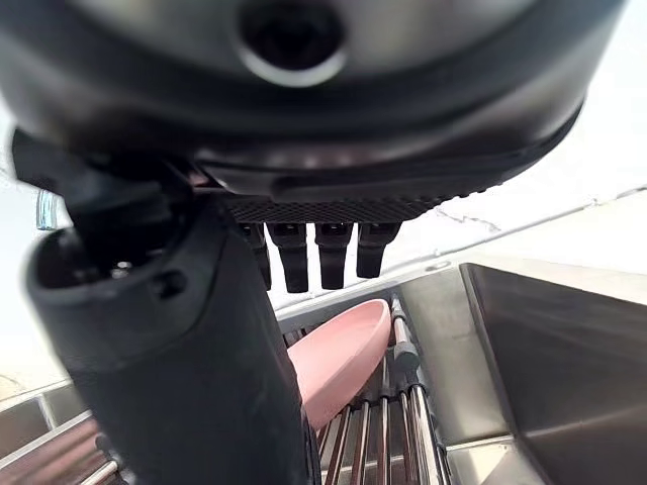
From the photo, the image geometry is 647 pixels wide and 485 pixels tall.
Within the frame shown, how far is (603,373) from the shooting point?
177 millimetres

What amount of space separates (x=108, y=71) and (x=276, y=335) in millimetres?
60

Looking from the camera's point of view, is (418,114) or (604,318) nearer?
(418,114)

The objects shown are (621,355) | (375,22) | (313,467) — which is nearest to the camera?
(375,22)

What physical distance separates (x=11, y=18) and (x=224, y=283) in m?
0.047

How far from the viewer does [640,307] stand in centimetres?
13.8

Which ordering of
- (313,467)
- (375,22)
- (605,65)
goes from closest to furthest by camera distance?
(375,22), (313,467), (605,65)

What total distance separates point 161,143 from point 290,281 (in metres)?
0.118

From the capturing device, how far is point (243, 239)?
6.7cm

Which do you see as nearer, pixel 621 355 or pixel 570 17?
pixel 570 17

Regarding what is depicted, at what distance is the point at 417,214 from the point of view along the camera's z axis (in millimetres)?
92

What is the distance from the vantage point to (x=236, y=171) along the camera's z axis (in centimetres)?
5.7

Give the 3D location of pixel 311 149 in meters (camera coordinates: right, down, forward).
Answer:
(-0.002, -0.018, 0.054)

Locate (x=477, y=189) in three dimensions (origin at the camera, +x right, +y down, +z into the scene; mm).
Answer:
(34, -14, 68)

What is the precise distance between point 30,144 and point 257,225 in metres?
0.066

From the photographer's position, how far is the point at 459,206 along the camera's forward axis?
0.494m

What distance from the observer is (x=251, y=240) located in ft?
0.376

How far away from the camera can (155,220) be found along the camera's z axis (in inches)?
2.18

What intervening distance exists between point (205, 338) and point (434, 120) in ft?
0.185

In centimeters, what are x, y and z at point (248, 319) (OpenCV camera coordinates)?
(-1.6, 1.4, 6.5)

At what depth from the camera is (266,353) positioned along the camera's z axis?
7.0cm

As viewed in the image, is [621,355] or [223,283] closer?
[223,283]
